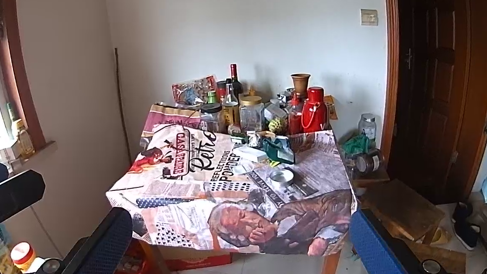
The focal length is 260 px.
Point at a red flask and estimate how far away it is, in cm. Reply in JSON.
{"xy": [315, 112], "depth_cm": 95.2}
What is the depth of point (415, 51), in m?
1.742
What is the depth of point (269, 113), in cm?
113.5
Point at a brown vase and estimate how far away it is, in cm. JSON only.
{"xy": [301, 80], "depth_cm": 103.3}
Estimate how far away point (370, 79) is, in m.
1.186
